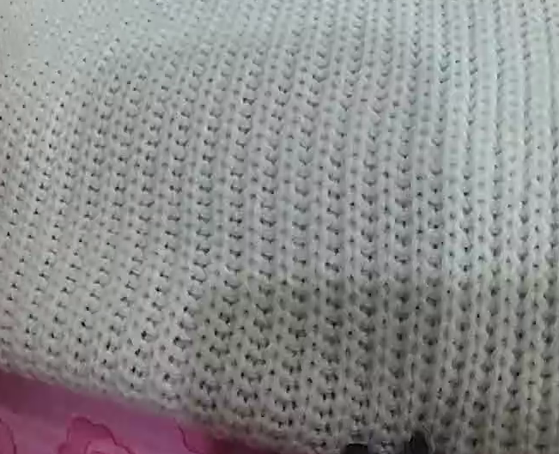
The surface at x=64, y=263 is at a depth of 129 mm.
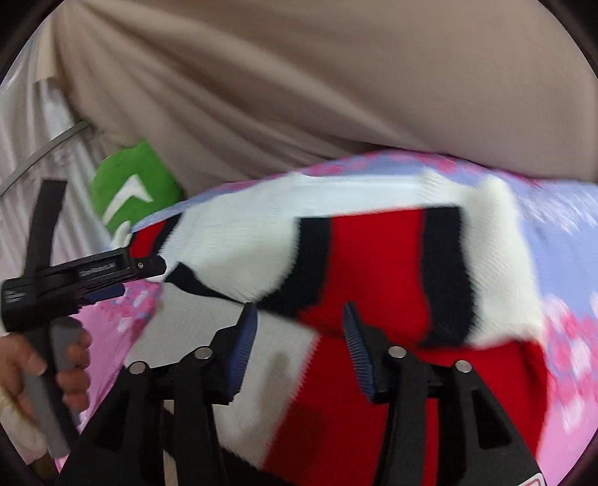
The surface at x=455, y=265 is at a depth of 179 mm.
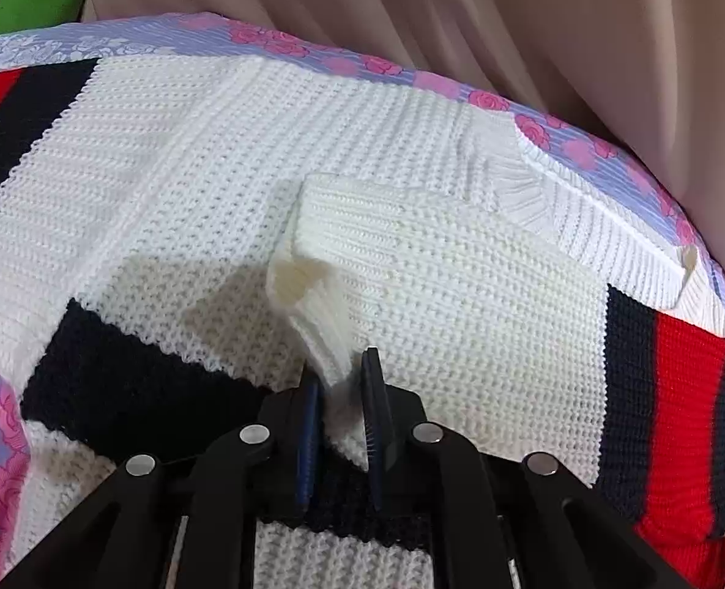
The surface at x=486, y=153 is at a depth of 158 mm.
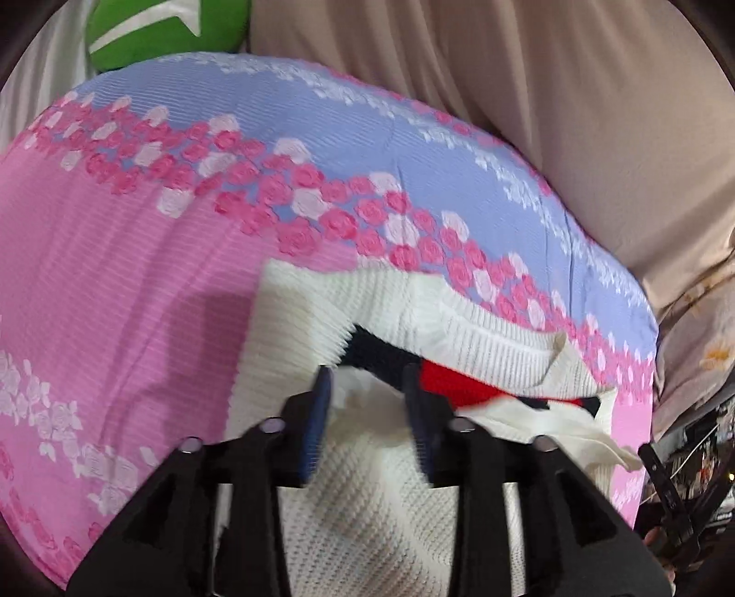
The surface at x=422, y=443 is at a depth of 80 mm.
